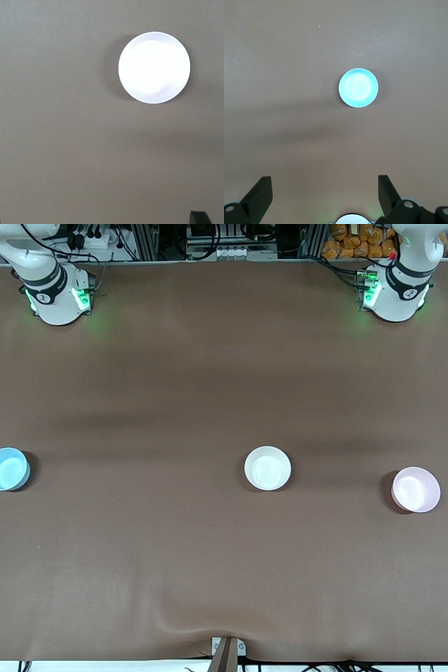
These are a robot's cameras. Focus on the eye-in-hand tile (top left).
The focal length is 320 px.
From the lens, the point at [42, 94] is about 59.0cm away.
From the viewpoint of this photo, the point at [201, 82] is 57.7cm away.
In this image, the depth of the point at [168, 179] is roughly 61.1cm.
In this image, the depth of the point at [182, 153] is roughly 60.1cm.
